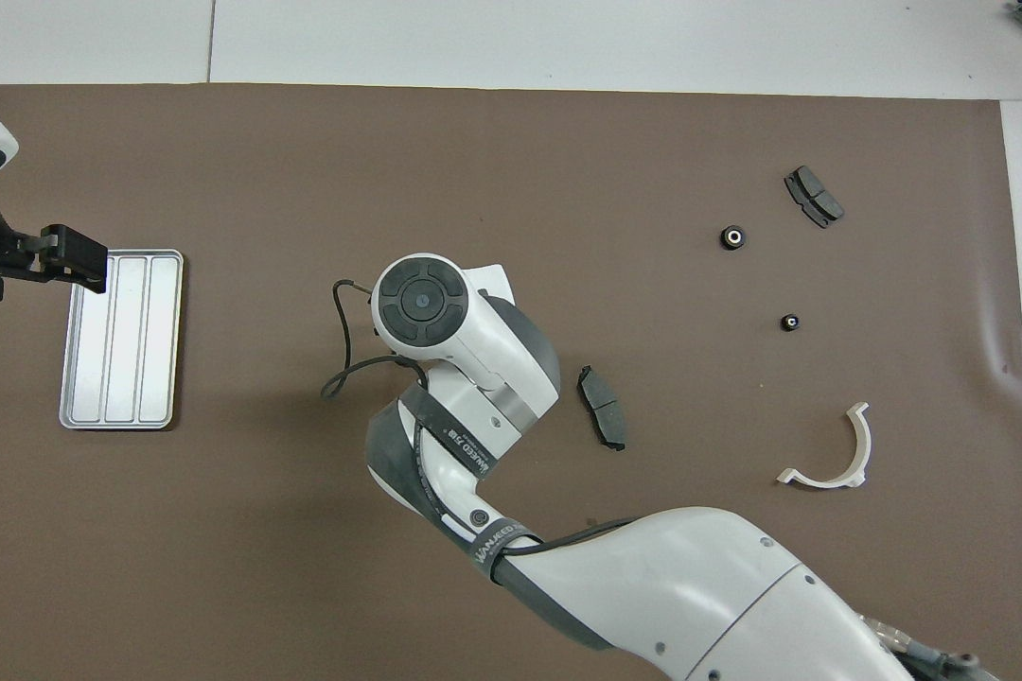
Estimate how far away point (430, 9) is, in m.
0.956
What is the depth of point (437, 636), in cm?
82.6
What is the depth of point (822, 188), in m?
0.909
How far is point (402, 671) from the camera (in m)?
0.822
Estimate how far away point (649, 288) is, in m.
0.892
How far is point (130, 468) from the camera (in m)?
0.848
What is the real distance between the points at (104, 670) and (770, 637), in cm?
81.1
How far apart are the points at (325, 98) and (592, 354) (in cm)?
52.4
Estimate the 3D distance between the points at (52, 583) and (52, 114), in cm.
64.1
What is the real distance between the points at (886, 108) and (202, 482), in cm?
108.2
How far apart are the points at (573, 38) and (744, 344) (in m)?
0.503
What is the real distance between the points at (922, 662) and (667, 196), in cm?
64.6
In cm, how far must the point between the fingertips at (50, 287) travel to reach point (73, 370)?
31.7
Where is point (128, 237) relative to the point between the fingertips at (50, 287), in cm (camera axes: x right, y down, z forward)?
-9.2, -9.3, 30.1
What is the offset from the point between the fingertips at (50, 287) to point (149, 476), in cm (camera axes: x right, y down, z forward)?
-3.9, 22.6, 25.6
